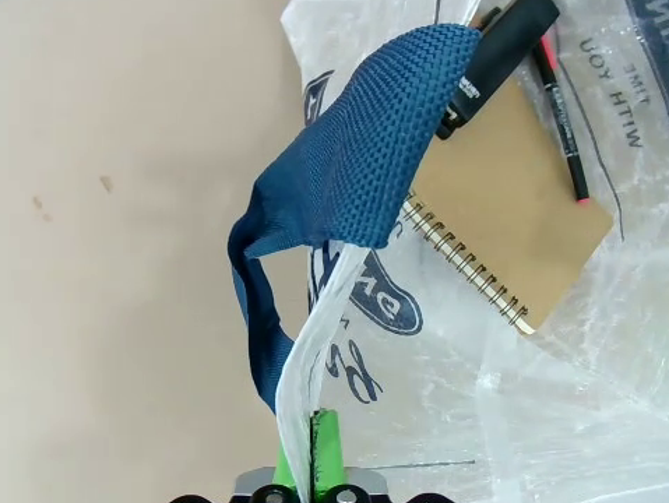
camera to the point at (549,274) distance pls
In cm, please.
The camera sees the point at (549,274) at a depth of 27.9cm.

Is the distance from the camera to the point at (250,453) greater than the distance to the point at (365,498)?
Yes.

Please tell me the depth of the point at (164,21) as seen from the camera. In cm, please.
The point at (164,21) lies at roughly 32.0cm from the camera.

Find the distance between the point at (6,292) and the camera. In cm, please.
The image puts the point at (6,292) at a depth of 34.0cm.

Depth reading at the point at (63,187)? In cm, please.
Looking through the camera, the point at (63,187) is about 33.2cm away.

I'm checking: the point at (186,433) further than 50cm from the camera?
No.

